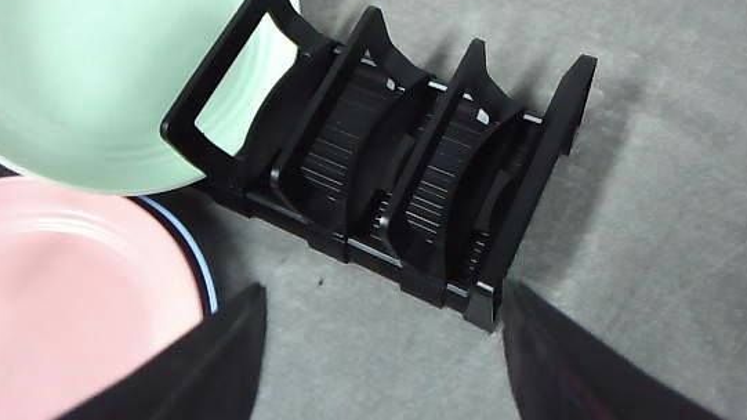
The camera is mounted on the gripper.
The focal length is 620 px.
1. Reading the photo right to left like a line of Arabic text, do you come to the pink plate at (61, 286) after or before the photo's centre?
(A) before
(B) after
(B) after
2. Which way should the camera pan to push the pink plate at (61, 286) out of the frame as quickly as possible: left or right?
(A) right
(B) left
(A) right
